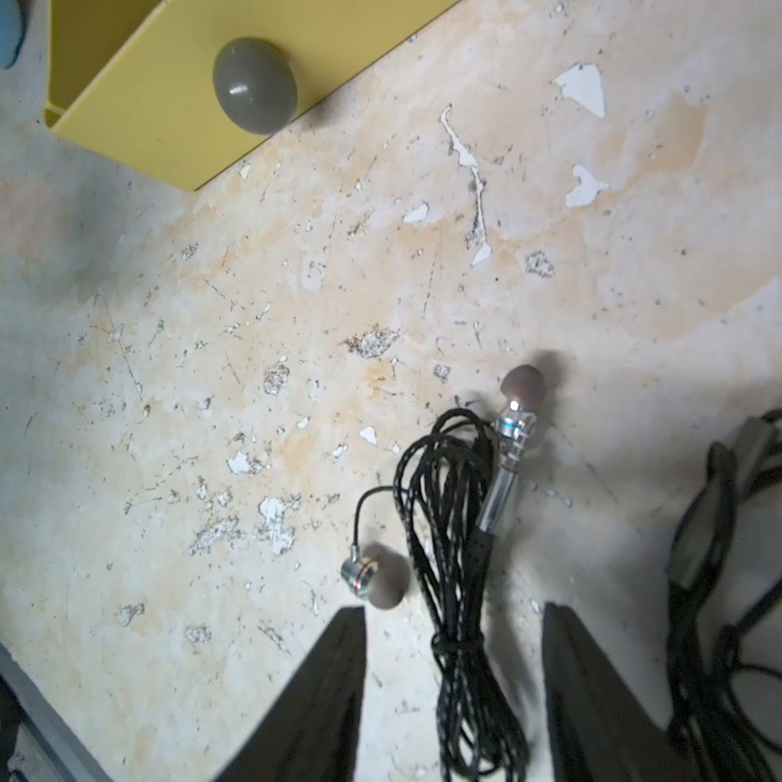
Input: What's the along-axis gap between the gripper tips and the yellow drawer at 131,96 in cm? Reply in plain English.
Output: The yellow drawer: 13.8 cm.
Input: What three-part shift, in the hand's frame, reaches the grey ball knob at 253,79 in cm? Reply in plain English.
Output: It needs 6.6 cm left, 10.7 cm up and 11.5 cm forward.
Input: Relative to the claw's center line in the wrist camera, how far up or down is the yellow drawer in cm? Reply in plain English.
Output: About 10.5 cm up.
Input: Estimate how far the yellow drawer sits to the left or right of the gripper tips. Answer in cm. Reply in plain English.
Output: Roughly 12.4 cm left for the yellow drawer.
